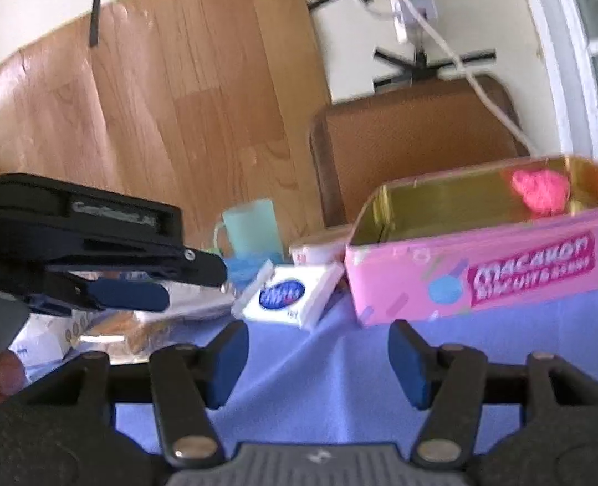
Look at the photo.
**Question:** what depth is the tissue pack at
(in inches)
**Answer:** 16 inches

**Question:** Looking at this photo, what's the depth of the spot at pixel column 199, row 67, in inches?
**Answer:** 26 inches

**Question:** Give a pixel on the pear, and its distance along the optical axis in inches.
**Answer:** not found

**Question:** Tell me the distance between the camera and the spot at pixel column 240, row 167. (in inches)
**Answer:** 28 inches

**Question:** Check whether the camera can see a tin. Answer yes or no.
**Answer:** yes

